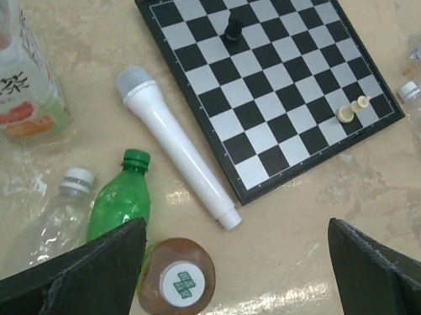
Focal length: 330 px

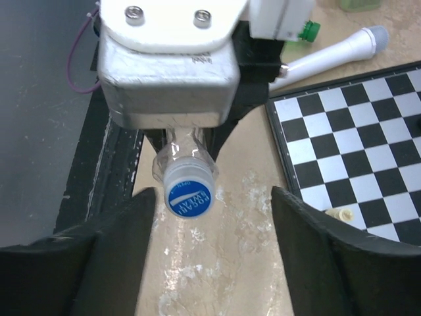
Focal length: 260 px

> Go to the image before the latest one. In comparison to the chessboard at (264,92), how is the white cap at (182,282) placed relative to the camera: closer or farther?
closer
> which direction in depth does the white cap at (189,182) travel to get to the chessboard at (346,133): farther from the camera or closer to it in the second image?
farther
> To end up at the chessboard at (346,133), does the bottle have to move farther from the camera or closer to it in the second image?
farther
